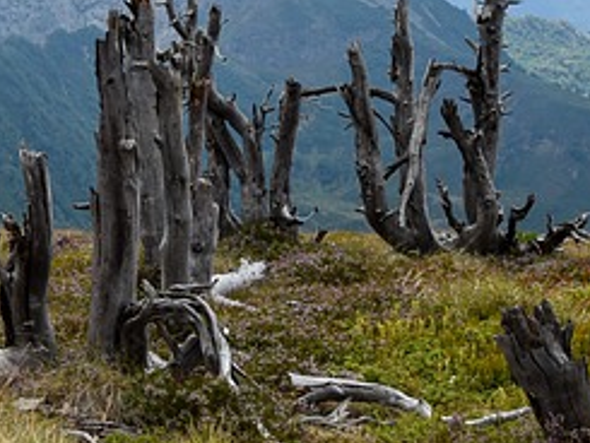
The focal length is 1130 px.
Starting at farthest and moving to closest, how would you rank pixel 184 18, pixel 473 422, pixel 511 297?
pixel 184 18 > pixel 511 297 > pixel 473 422

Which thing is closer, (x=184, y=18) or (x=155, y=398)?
(x=155, y=398)

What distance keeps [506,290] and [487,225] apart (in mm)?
7291

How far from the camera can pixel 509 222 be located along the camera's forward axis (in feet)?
91.4

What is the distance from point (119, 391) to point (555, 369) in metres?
4.34

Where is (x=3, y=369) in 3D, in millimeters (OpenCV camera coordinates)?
(-3270, 1673, 12454)

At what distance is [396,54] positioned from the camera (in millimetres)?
32687

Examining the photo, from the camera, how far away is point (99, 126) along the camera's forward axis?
13.4m

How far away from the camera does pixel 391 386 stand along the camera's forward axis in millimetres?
14763

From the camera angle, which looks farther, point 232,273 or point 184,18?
point 184,18

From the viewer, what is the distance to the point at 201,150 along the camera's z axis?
25172 mm

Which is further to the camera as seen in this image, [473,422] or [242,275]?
[242,275]

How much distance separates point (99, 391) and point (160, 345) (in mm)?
4523

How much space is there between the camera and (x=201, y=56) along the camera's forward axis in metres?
26.7

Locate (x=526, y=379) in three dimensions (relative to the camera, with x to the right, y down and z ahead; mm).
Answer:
(2026, 1400, 10440)

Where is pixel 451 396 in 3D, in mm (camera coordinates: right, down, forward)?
(1918, 2174, 14522)

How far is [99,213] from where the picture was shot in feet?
44.1

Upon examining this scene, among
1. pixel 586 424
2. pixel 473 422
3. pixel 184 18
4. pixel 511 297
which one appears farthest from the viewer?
pixel 184 18

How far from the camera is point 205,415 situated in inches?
439

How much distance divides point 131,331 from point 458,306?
710 cm

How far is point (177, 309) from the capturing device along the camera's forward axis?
514 inches

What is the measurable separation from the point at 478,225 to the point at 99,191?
49.9 feet

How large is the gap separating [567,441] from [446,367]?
5479mm
